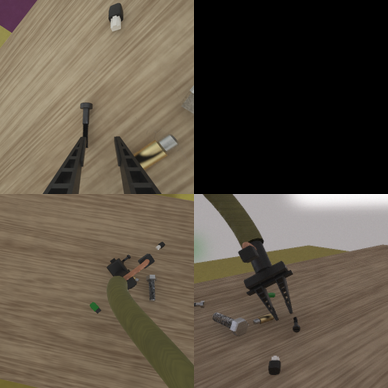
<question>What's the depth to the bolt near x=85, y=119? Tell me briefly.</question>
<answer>Roughly 15.0 centimeters from the viewpoint.</answer>
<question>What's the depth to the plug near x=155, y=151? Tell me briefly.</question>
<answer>Roughly 10.8 centimeters from the viewpoint.</answer>
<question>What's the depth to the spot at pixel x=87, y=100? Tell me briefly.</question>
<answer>Roughly 16.9 centimeters from the viewpoint.</answer>
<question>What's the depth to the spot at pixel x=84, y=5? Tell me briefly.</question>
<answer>Roughly 21.9 centimeters from the viewpoint.</answer>
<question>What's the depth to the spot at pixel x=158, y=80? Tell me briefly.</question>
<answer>Roughly 13.5 centimeters from the viewpoint.</answer>
